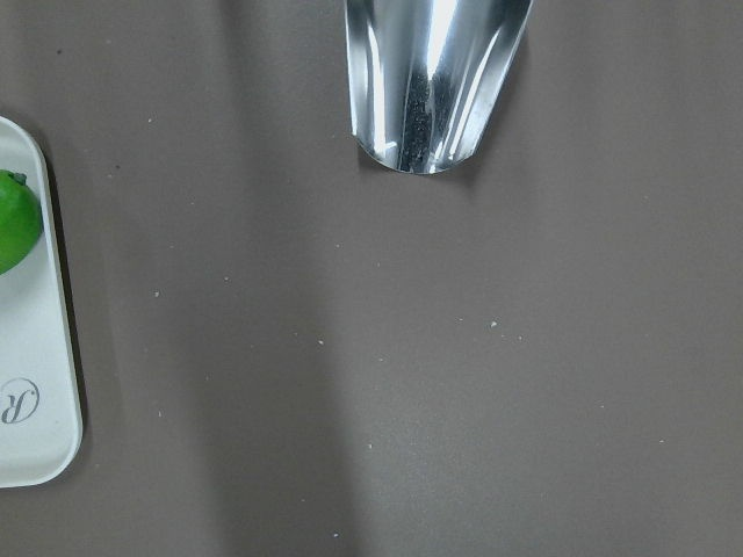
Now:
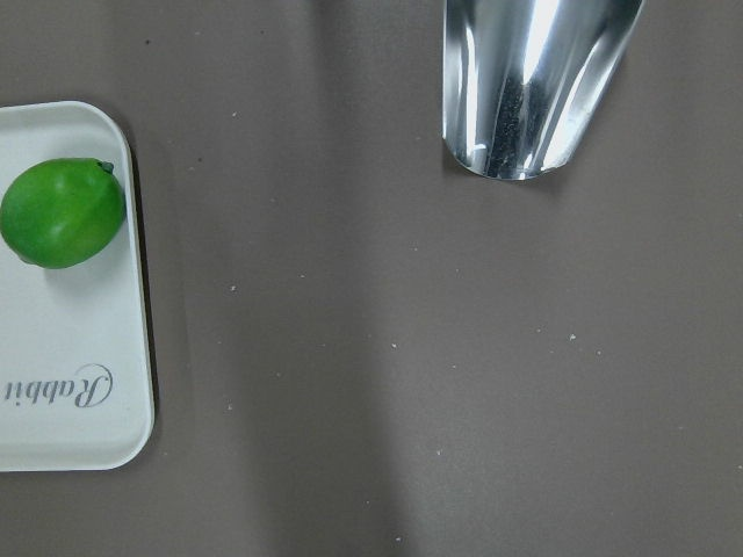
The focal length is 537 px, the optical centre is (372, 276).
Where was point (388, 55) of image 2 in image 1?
[299, 56]
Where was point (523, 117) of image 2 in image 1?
[430, 112]
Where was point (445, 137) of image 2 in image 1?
[355, 135]
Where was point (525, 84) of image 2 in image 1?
[430, 78]
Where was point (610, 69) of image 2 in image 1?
[509, 59]
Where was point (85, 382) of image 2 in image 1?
[11, 397]
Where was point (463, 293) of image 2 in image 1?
[386, 286]
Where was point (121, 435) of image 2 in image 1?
[50, 450]
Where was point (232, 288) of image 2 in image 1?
[156, 294]
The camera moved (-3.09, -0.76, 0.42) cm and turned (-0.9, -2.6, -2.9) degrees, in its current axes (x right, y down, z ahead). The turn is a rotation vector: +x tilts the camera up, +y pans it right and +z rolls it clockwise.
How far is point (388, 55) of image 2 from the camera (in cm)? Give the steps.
In image 1: (299, 56)
Lens distortion: small
Without the rotation = (299, 56) rotated by (0.9, 2.6, 2.9) degrees = (335, 44)
Disparity in x = 335 - 388 = -53 px
Pixels from centre = 335 - 372 = -37 px
Depth = (focal length * move right - pixels from centre * move ahead) / disparity = (537 * (-3.09) - (-37) * 0.42) / (-53) = (-1659.33 - (-15.54)) / (-53) = -1643.79 / (-53) = 31.0 cm
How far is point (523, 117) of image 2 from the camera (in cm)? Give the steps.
In image 1: (430, 112)
Lens distortion: small
Without the rotation = (430, 112) rotated by (0.9, 2.6, 2.9) degrees = (464, 105)
Disparity in x = 464 - 523 = -59 px
Pixels from centre = 464 - 372 = 92 px
Depth = (focal length * move right - pixels from centre * move ahead) / disparity = (537 * (-3.09) - 92 * 0.42) / (-59) = (-1659.33 - 38.64) / (-59) = -1697.97 / (-59) = 28.8 cm
